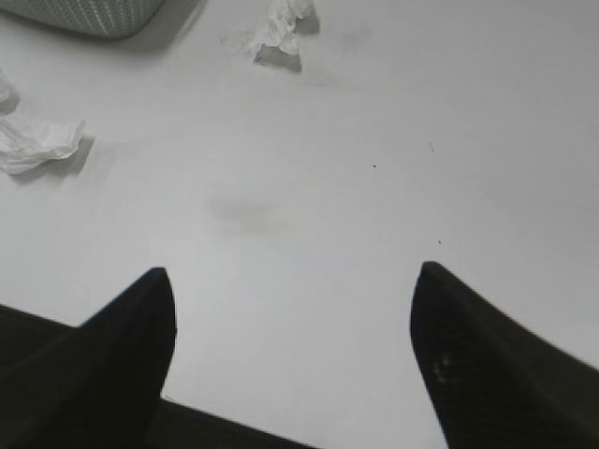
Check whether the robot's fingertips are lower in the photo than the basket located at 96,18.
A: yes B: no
A
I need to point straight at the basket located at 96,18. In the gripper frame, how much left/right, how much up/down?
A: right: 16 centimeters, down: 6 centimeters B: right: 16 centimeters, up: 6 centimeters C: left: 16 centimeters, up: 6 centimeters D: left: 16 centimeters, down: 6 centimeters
C
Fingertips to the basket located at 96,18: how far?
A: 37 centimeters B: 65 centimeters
A
